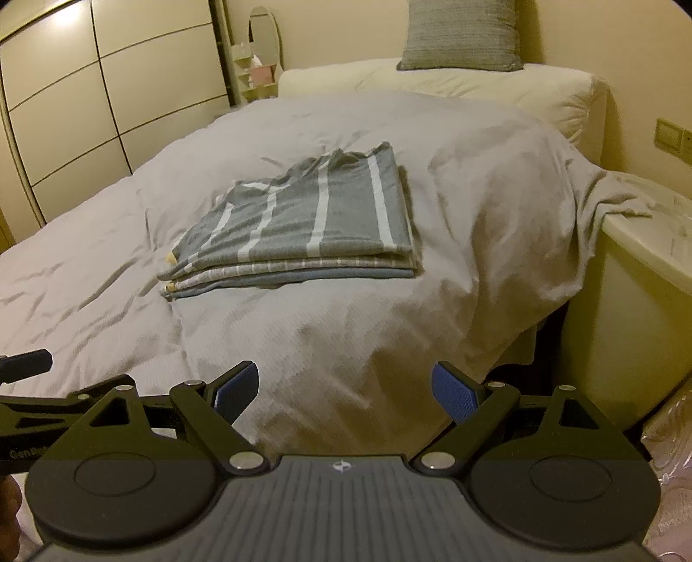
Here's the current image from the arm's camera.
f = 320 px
Query: Say the depth of pixel [155, 253]. (in m) Format: JSON
Result: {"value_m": 0.521}
Query: Am I right that pixel [585, 380] is closer to the camera than pixel [318, 57], or not? Format: JSON
Result: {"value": true}
Query: Which is farther out, pixel [356, 356] or pixel [90, 145]? Format: JSON
Result: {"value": "pixel [90, 145]"}
Query: Please tell me the depth of pixel [446, 106] as seen from the camera. (in m) Format: JSON
Result: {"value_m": 0.648}
Query: How far does pixel [107, 295] lie from the point of view of this shot, in m? Format: JSON
Result: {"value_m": 0.434}
Query: What's the distance between pixel [356, 356] and pixel [446, 106], in m? Format: JSON
Result: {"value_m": 0.656}
